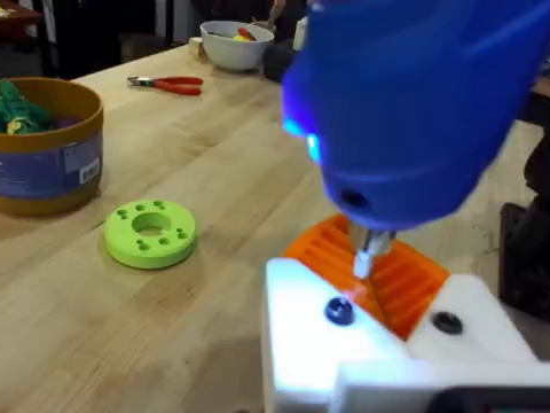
[INFO] the white bowl located at (233, 45) depth (from camera) (mm): 802
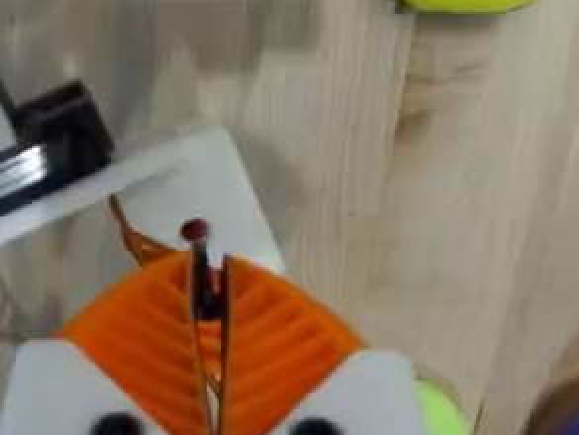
[INFO] the point at (578, 366) depth (from camera) (mm): 488
